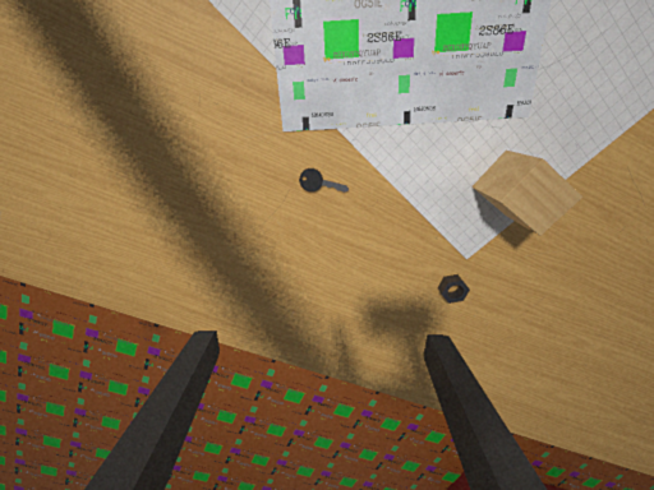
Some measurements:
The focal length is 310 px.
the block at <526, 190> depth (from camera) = 9.4 inches
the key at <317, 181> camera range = 11.2 inches
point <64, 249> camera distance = 12.3 inches
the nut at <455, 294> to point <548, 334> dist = 5.3 inches
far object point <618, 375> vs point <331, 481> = point <331, 481>
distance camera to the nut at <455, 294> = 13.0 inches
